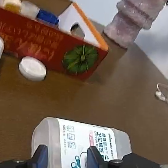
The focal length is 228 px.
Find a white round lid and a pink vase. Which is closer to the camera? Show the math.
White round lid: at (32, 68), depth ≈ 31.4 cm
Pink vase: at (137, 14), depth ≈ 64.8 cm
Depths: 31.4 < 64.8
Closer: white round lid
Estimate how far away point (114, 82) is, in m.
0.47
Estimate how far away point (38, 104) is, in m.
0.28
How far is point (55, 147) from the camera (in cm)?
15.2
